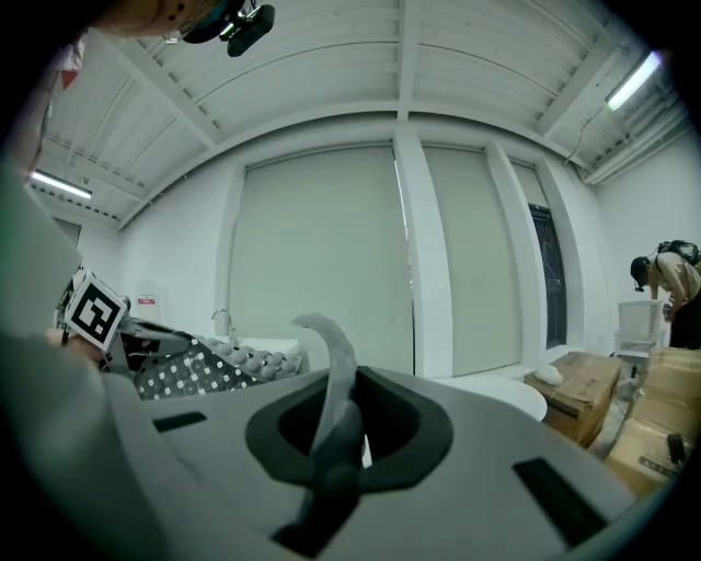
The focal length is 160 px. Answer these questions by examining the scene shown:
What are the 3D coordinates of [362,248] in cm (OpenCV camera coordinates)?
(7.2, -27.1, 124.7)

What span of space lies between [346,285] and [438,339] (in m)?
0.73

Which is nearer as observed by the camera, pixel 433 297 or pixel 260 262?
pixel 433 297

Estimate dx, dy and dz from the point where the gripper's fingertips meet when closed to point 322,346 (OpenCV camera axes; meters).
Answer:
(-0.216, 0.417, 1.080)

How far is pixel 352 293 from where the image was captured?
1215mm

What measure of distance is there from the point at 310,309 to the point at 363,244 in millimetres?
633

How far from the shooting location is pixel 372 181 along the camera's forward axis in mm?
1307

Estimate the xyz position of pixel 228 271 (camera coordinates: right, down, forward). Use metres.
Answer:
(-1.126, -0.115, 1.304)

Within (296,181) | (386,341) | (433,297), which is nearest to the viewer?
(433,297)

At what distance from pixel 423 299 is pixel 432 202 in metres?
0.72

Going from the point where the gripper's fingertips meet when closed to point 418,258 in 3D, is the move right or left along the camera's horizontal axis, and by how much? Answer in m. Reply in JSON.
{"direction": "right", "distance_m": 0.444}

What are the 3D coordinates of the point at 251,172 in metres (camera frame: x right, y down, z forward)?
(-1.097, -1.208, 1.442)

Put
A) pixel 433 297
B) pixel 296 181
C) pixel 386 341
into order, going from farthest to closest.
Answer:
1. pixel 296 181
2. pixel 386 341
3. pixel 433 297

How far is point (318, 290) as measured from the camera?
123.6 centimetres

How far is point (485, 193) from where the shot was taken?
1.20m

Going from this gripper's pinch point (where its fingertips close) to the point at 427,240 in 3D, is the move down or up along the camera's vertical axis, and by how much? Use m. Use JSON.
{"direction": "up", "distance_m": 0.347}

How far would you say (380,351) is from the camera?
1153 millimetres

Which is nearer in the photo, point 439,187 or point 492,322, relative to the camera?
point 492,322

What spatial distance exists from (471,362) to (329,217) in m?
1.62

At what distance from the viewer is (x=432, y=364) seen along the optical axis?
37.65 inches

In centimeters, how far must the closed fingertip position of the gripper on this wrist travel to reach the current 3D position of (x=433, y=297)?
104.3

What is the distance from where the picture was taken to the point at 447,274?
101.5 cm

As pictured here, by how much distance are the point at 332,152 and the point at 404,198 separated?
0.88 m

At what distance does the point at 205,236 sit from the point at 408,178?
1.84 metres

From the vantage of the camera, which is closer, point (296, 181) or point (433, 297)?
point (433, 297)

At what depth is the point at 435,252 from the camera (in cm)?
103.9

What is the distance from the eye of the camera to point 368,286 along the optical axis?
1212 mm
